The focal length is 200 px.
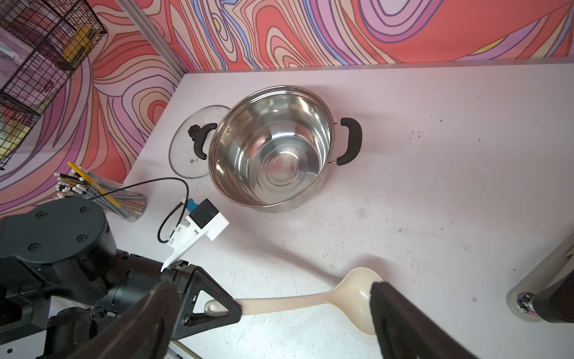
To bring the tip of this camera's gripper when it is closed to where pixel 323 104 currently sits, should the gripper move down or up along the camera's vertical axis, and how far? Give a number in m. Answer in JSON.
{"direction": "up", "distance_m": 0.181}

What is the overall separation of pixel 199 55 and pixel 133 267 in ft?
2.43

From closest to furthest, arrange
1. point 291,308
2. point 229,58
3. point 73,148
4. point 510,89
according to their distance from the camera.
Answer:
1. point 291,308
2. point 510,89
3. point 73,148
4. point 229,58

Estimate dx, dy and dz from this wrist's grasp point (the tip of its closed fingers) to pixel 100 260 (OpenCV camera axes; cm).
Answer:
(-16.9, 2.2, 9.6)

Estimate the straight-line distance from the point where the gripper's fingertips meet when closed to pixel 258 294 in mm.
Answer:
353

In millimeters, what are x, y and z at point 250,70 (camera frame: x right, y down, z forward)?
(-95, -357, 710)

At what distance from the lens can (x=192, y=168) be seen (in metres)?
0.59

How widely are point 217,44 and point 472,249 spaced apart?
0.82 m

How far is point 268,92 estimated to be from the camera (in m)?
0.46

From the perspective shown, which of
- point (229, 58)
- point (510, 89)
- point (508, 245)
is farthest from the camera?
point (229, 58)

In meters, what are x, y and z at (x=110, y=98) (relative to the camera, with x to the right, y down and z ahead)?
(-0.527, -0.237, 0.636)

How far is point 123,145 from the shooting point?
693 millimetres

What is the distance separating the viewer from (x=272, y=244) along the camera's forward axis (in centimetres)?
43.4

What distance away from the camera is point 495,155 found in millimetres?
370

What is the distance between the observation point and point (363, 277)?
0.34 m

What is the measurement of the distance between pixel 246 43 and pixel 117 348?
729 millimetres

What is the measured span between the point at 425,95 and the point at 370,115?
0.398ft

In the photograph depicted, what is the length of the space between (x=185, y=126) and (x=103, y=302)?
55.6cm

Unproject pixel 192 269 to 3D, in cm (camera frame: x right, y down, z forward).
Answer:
(-10.3, 10.3, 24.6)

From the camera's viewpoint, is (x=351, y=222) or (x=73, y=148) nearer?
(x=351, y=222)

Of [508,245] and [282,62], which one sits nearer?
[508,245]

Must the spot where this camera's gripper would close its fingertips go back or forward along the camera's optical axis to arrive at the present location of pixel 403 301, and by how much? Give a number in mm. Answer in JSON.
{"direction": "back", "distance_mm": 19}

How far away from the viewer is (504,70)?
0.43 meters

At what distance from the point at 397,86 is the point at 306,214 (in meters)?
0.37

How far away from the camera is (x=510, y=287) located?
0.30 metres

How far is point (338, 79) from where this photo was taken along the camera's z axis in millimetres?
555

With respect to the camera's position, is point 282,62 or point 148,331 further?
point 282,62
